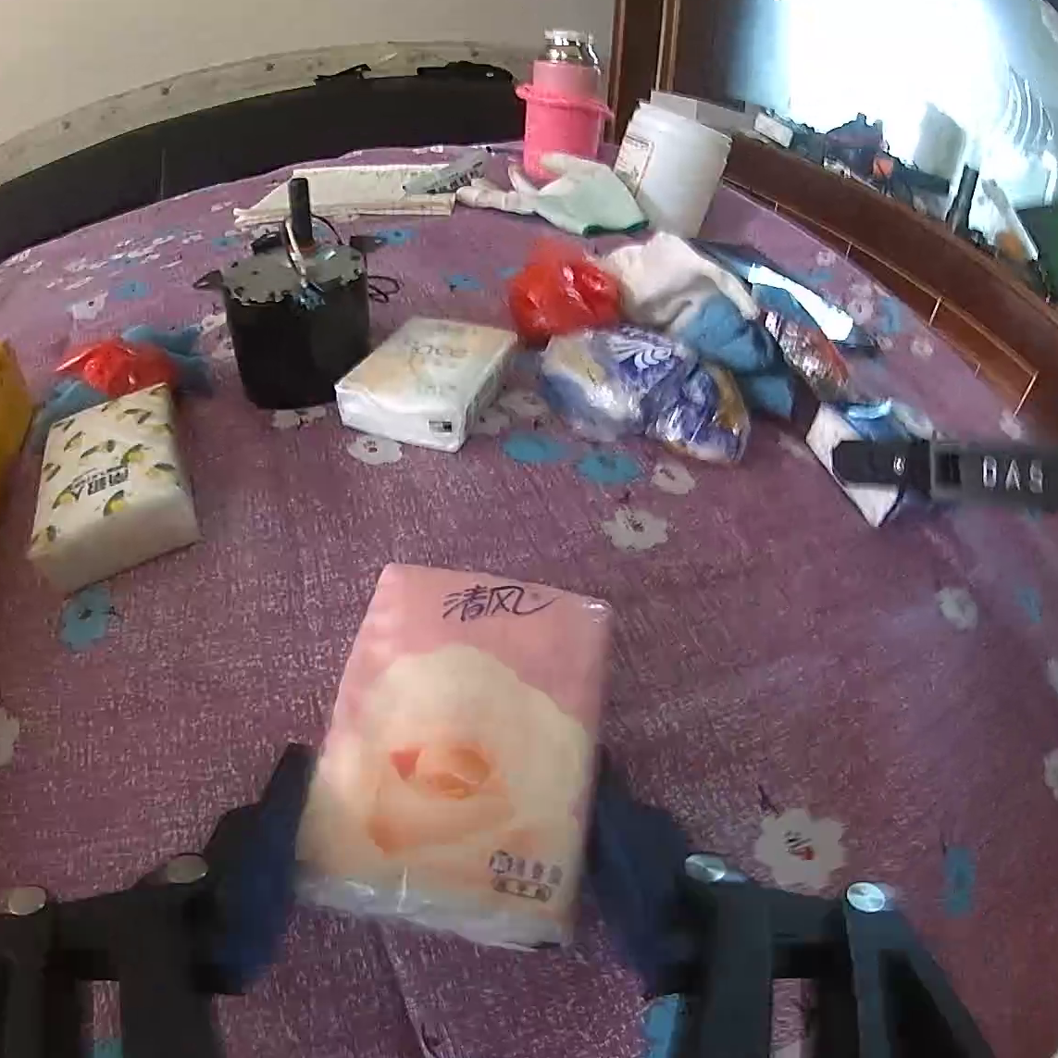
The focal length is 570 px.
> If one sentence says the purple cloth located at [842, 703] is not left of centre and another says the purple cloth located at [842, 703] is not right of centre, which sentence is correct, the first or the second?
The first
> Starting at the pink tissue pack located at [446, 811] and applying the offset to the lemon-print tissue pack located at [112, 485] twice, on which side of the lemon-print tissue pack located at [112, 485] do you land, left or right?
Left
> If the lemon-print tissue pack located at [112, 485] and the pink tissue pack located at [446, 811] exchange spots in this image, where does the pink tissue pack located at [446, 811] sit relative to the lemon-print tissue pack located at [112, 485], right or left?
Left
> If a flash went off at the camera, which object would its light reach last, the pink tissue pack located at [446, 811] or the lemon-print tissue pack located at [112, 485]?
The lemon-print tissue pack
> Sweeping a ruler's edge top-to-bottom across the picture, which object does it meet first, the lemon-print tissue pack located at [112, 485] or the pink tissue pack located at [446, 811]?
The lemon-print tissue pack
